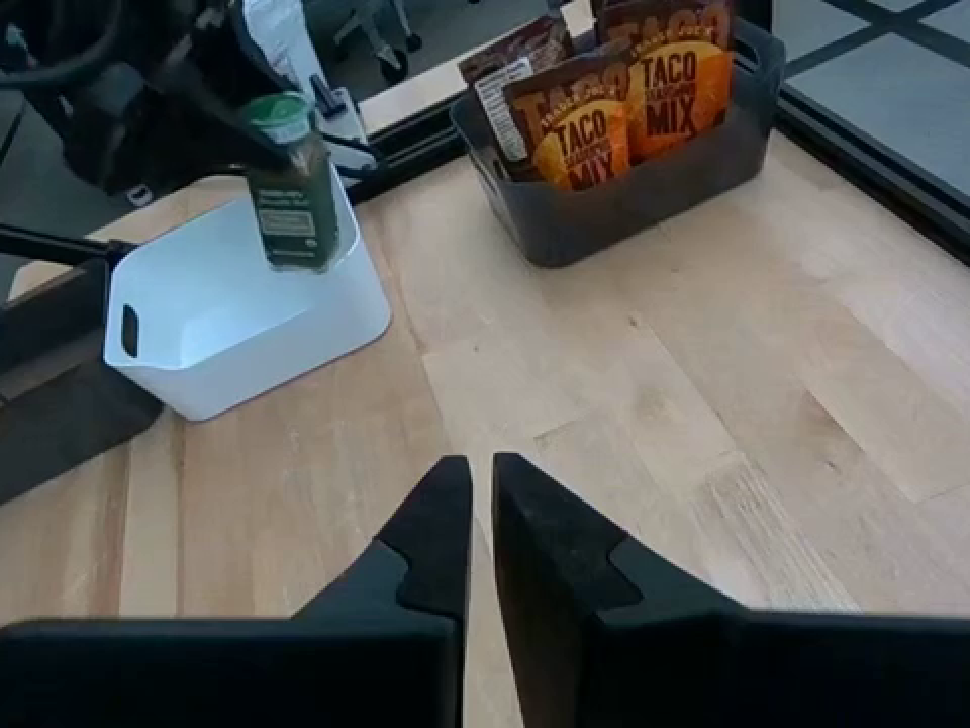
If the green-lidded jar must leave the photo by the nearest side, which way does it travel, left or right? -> left
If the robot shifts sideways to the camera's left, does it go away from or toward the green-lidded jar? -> toward
